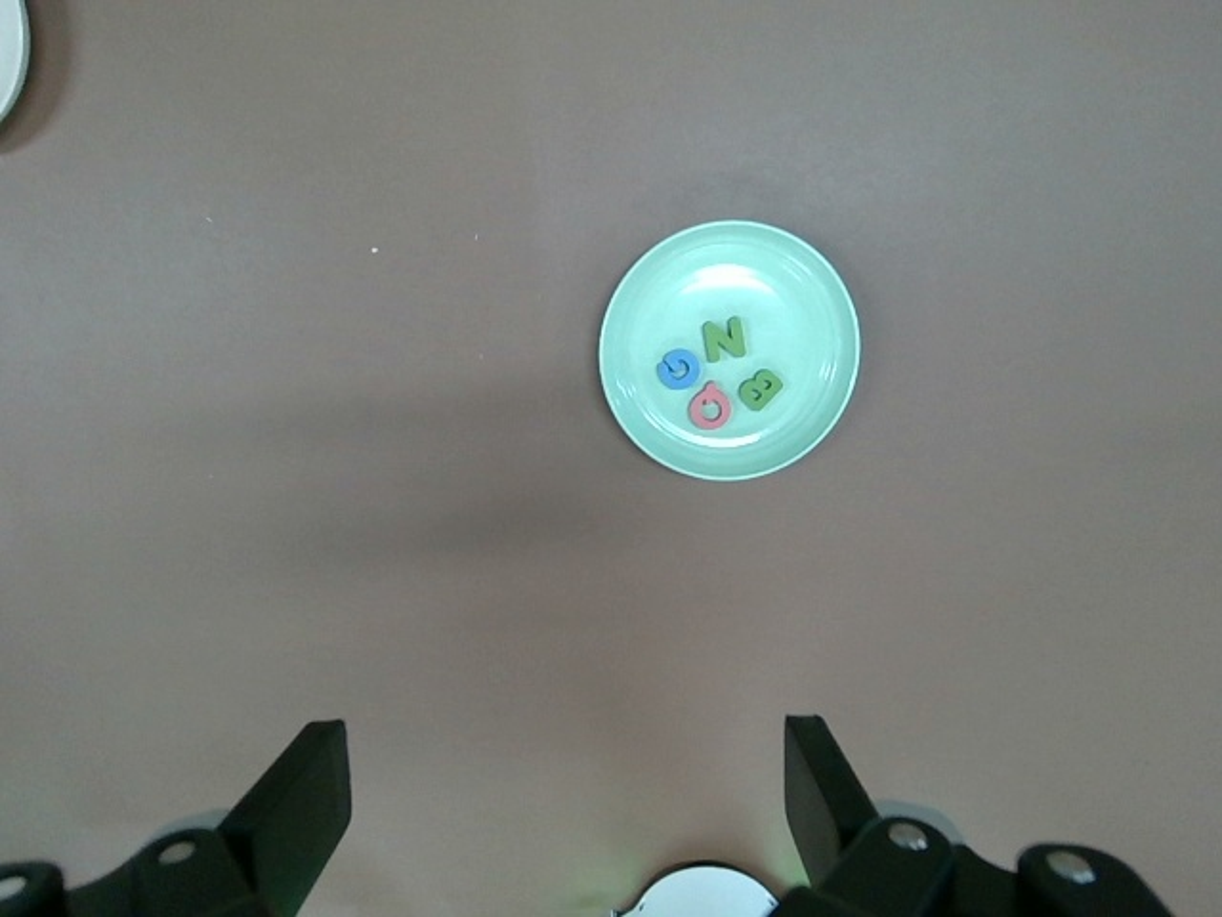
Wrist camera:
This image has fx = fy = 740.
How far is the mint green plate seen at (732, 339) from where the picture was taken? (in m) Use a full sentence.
Along the camera's viewing axis, the mint green plate seen at (732, 339) is 0.583 meters out.
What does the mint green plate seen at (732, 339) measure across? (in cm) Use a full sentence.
The estimated width of the mint green plate seen at (732, 339) is 19.8 centimeters.
